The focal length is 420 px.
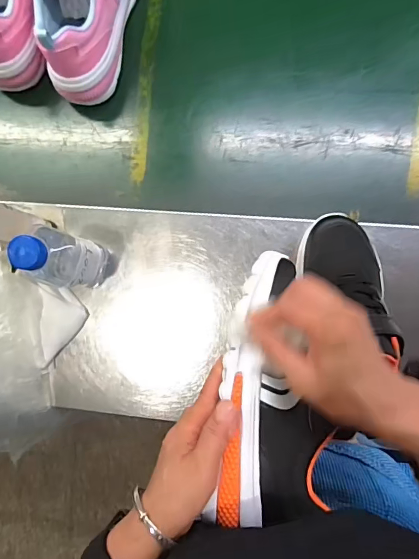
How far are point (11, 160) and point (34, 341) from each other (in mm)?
252

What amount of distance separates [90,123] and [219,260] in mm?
252

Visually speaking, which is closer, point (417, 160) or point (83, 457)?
point (417, 160)

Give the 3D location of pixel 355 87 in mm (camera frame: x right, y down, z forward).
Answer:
(174, -228, 544)

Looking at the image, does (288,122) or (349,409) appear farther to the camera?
(288,122)

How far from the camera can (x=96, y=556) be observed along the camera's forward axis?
0.898 feet

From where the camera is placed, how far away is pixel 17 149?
1.868ft

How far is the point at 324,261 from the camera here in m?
0.45

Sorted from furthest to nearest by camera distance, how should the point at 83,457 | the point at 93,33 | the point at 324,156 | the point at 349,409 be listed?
the point at 83,457 → the point at 324,156 → the point at 93,33 → the point at 349,409

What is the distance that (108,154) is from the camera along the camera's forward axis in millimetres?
559

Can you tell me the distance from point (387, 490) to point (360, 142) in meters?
0.40

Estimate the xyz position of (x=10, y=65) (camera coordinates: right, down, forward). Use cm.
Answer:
(-24.5, -25.6, 52.2)

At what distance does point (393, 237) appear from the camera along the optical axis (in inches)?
19.76

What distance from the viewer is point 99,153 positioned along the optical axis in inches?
22.07

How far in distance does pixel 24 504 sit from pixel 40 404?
3.138 ft

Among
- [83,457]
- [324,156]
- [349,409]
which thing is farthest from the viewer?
[83,457]

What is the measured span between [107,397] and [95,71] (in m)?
0.40

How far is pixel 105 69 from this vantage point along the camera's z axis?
0.53 m

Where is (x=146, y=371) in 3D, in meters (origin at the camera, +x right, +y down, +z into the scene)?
(-0.085, 0.124, 0.532)

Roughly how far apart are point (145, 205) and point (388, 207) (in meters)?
0.30

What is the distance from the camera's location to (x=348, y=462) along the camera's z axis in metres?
0.42

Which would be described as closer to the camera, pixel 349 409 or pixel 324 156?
pixel 349 409

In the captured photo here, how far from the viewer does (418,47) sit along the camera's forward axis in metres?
0.54
